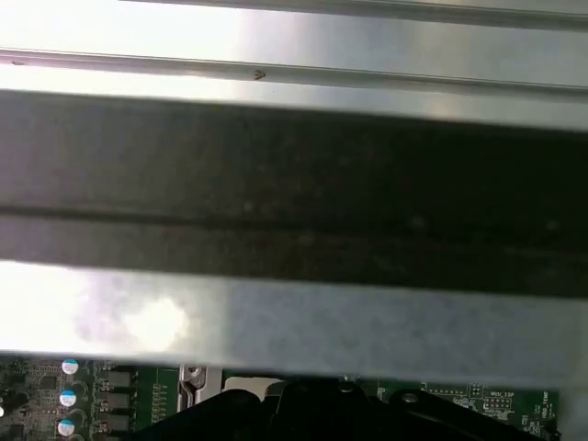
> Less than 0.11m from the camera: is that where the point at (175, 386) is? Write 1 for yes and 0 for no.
0
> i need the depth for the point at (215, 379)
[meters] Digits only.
0.168
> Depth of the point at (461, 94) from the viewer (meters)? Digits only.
0.201
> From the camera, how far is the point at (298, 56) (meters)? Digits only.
0.200
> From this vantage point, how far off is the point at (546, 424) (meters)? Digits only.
0.176
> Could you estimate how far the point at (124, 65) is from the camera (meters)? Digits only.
0.201
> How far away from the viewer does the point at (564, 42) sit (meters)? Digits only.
0.198
